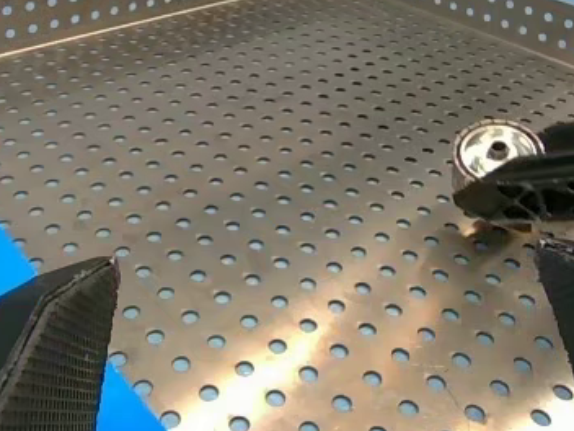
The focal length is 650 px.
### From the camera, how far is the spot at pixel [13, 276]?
162 millimeters.

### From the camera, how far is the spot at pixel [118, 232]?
269 millimeters.

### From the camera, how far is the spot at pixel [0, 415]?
64 millimeters.

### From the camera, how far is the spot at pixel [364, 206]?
299 millimeters.

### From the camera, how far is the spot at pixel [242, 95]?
379 millimeters.

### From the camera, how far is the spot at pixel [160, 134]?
334 millimeters.

